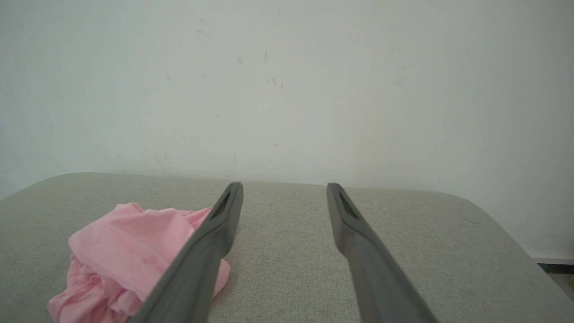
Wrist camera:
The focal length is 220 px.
Which of the spot at (160,156) and the spot at (397,176) is the camera farther from?
Answer:
the spot at (160,156)
Which of the spot at (466,10) and the spot at (282,306) is the camera farther from?
Answer:
the spot at (466,10)
Which of the spot at (90,154) and the spot at (119,245) is the camera farther from?
Answer:
the spot at (90,154)
Say the depth of the spot at (61,166).
Answer:
31.7 inches
How much distance lies between the spot at (119,245) and the spot at (90,154), point to point?
Answer:
28.8 inches
What's the straight distance from the spot at (282,306) over to the spot at (466,10)?
Answer:
23.4 inches
